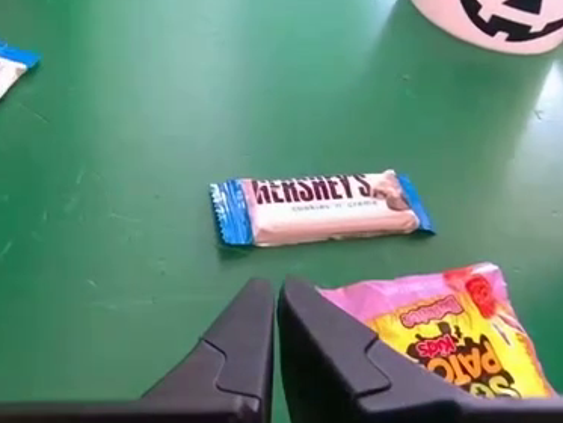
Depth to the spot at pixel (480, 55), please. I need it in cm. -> 31.4
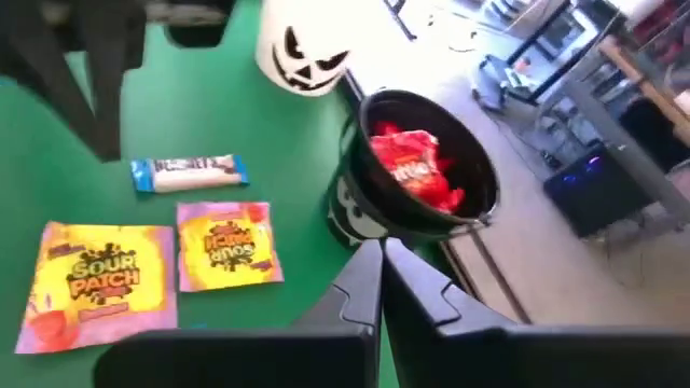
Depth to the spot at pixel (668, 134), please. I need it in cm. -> 236.1
